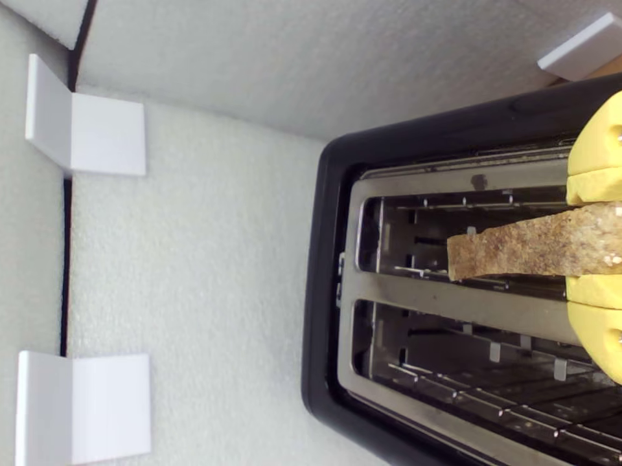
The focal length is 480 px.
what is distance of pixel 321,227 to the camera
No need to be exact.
42 centimetres from the camera.
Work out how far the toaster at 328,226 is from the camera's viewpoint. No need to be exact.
I'd estimate 41 centimetres.
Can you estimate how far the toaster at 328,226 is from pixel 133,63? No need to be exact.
Best guess: 25 centimetres.
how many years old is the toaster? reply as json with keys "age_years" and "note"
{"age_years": null, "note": "can't tell the toaster's age from the photo"}
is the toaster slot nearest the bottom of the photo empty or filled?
looks empty
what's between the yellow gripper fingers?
a slice of bread
